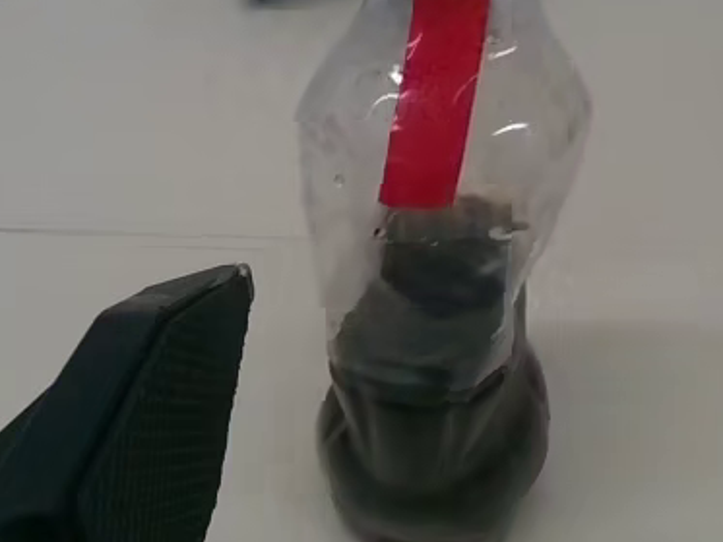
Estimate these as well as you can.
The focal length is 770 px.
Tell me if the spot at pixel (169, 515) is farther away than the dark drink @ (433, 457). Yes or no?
No.

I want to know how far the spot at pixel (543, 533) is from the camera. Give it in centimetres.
About 19.4 centimetres from the camera.

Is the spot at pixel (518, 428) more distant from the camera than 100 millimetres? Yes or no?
Yes.

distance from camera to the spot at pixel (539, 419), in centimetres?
18.6 centimetres or so.

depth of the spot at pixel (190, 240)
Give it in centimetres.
That's 29.4 centimetres.

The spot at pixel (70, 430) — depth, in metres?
I'd estimate 0.067 metres.

